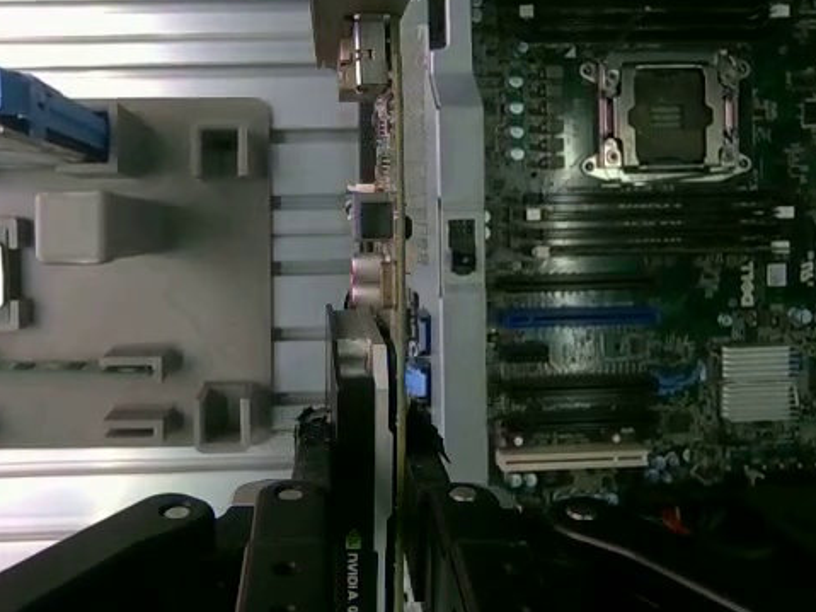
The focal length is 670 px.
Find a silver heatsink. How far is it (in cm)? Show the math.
Position in the image: (757, 374)
Edges: (759, 346), (759, 420)
Apparent span = 420 - 346 = 74 px
Actual span ≈ 4.4 cm
Depth = focal length × actual span / apparent span = 670 × 4.4 / 74 = 39.8 cm
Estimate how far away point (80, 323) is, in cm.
39.9
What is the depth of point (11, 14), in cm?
40.2
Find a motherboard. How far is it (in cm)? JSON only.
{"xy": [682, 115], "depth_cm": 39.1}
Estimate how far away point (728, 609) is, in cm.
7.8
